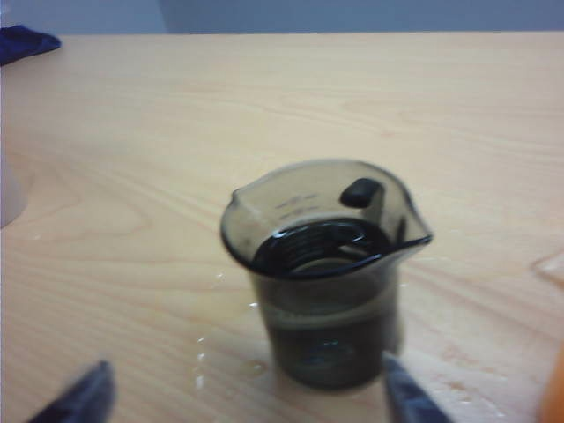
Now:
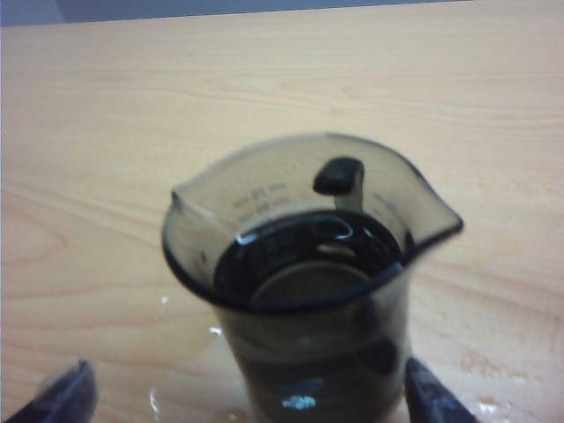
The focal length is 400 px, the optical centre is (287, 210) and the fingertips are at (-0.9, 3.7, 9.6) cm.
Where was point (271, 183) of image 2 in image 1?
[307, 193]
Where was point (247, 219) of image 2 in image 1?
[284, 219]
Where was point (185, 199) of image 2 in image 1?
[241, 198]
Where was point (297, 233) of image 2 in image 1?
[323, 234]
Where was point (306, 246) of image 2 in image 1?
[331, 245]
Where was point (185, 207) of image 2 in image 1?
[240, 204]
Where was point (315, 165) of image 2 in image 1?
[343, 183]
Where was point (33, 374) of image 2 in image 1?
[119, 318]
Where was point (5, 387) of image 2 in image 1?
[100, 324]
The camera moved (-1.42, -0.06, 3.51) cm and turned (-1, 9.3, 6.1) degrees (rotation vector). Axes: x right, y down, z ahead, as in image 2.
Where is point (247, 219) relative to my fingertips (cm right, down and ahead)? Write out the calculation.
In image 1: (284, 219)
Lens distortion: small
With the camera's turn undone = (284, 219) rotated by (1, -9.3, -6.1) degrees = (219, 216)
Shift in x = 219 − 247 = -28 px
Pixels from centre = 219 − 287 = -68 px
Depth = (focal length × move right − pixels from centre × move ahead) ÷ shift = (400 × (-1.42) − (-68) × 3.51) ÷ (-28) = (-568 − (-238.68)) ÷ (-28) = -329.32 ÷ (-28) = 11.8 cm
Right of the camera = (x − centre x) × depth ÷ focal length = (247 − 287) × 11.8 ÷ 400 = -1.2 cm
Down from the camera = (y − centre y) × depth ÷ focal length = (219 − 210) × 11.8 ÷ 400 = 0.3 cm
From the fingertips = (right, down, depth) − fingertips = (-1.2, 0.3, 11.8) − (-0.9, 3.7, 9.6) = (-0.3, -3.4, 2.2) cm
Would the fingertips close on that exact spot? no
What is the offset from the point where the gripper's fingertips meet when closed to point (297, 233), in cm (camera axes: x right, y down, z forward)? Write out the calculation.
In image 1: (323, 234)
Lens distortion: small
With the camera's turn undone = (323, 234) rotated by (1, -9.3, -6.1) degrees = (260, 226)
Shift in x = 260 − 297 = -37 px
Pixels from centre = 260 − 287 = -27 px
Depth = (focal length × move right − pixels from centre × move ahead) ÷ shift = (400 × (-1.42) − (-27) × 3.51) ÷ (-37) = (-568 − (-94.77)) ÷ (-37) = -473.23 ÷ (-37) = 12.8 cm
Right of the camera = (x − centre x) × depth ÷ focal length = (297 − 287) × 12.8 ÷ 400 = 0.3 cm
Down from the camera = (y − centre y) × depth ÷ focal length = (233 − 210) × 12.8 ÷ 400 = 0.7 cm
From the fingertips = (right, down, depth) − fingertips = (0.3, 0.7, 12.8) − (-0.9, 3.7, 9.6) = (1.2, -3.0, 3.2) cm
Would the fingertips close on that exact spot? no
